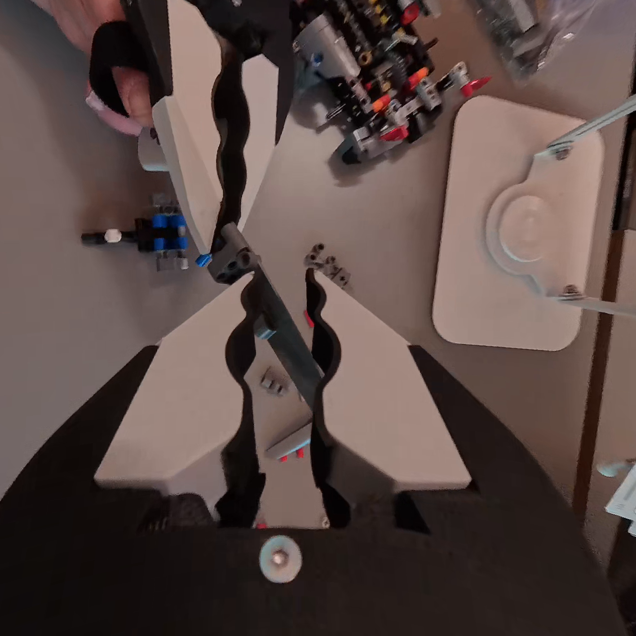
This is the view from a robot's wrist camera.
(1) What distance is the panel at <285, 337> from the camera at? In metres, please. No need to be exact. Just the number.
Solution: 0.15
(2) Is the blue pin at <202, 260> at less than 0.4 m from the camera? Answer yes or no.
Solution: yes
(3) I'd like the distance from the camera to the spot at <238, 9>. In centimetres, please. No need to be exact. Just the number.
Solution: 16
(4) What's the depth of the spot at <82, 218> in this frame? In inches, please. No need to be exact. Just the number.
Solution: 10
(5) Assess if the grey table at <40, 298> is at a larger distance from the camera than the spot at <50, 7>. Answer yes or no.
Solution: yes
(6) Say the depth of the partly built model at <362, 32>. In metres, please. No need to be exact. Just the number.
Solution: 0.27
